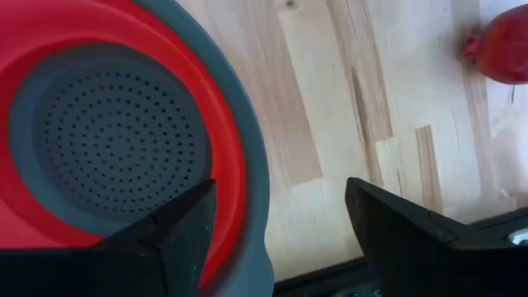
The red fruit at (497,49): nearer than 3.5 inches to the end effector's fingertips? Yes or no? No.
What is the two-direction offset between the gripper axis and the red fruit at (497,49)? Right: 5.2 inches, then up: 2.2 inches.
